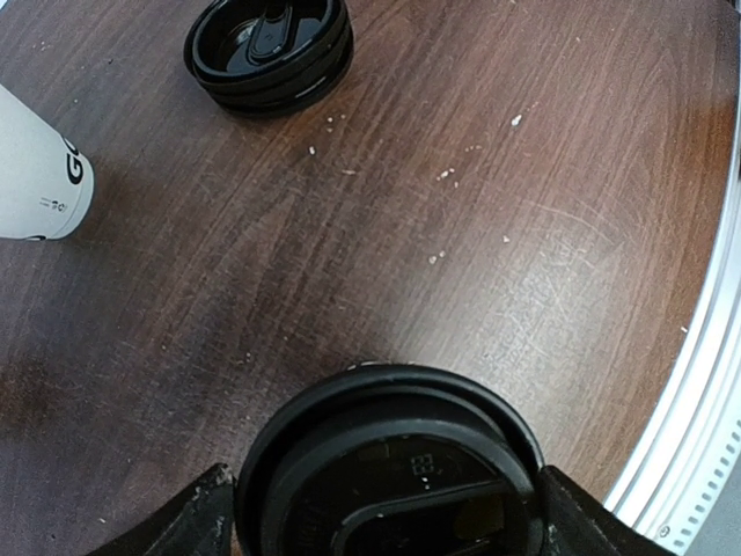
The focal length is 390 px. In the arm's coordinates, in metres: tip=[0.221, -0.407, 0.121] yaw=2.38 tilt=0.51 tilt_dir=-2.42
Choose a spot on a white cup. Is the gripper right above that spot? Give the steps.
White cup: at (48, 180)
Going straight down, the gripper lands at: (384, 491)
Offset right in the picture ≈ -0.178 m
Offset up in the picture ≈ 0.115 m
Picture right, in the arm's axes = (cos(yaw), sin(yaw)) = (cos(2.38), sin(2.38)) = (-0.724, 0.690)
Picture up, in the arm's axes = (-sin(yaw), cos(yaw)) = (-0.690, -0.724)
Move = offset right × picture right + offset up × picture up = -0.178 × (-0.724, 0.690) + 0.115 × (-0.690, -0.724) = (0.050, -0.206) m
New position = tip + move = (0.221, -0.407) + (0.050, -0.206) = (0.271, -0.613) m
Distance to move = √(0.050² + (-0.206)²) = 0.212 m
Lined up (within 0.02 m)? 0.212 ≥ 0.02, so no
